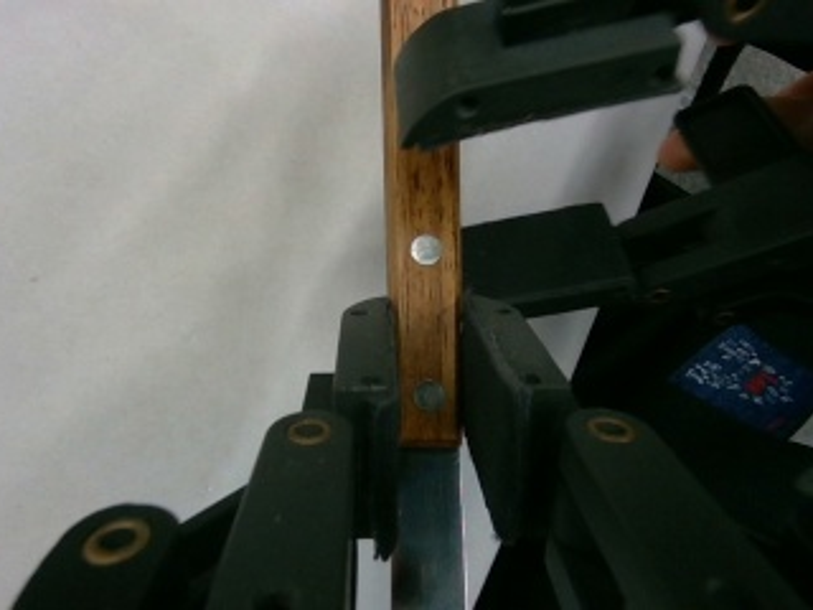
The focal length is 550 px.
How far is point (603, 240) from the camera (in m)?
0.123
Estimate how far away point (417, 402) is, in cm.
8.9
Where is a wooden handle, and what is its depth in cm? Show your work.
Pixel: (420, 171)
Edges: (388, 224), (459, 222)
Size in pixels = √((459 − 388)² + (224 − 222)²) = 71 px
Physical size ≈ 1.2 cm
Depth = focal length × physical size ÷ size in pixels = 550 × 1.2 ÷ 71 = 9.3 cm
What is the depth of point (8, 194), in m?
0.144
